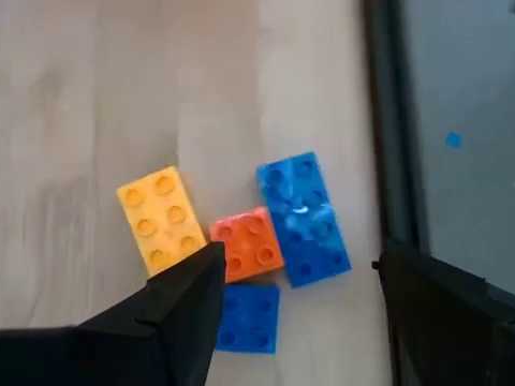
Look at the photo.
Input: Is nudging the black table rail at (385, 128) to the right in the camera frame the way to close the gap between it and the gripper?
Output: no
Input: After trading the spots of the black table rail at (385, 128) and the yellow block at (162, 219), which way would the yellow block at (162, 219) have moved in the picture, left or right?
Output: right
Input: Is the yellow block at (162, 219) inside a full-height crop that spans from the image's right edge to the gripper?
Output: no
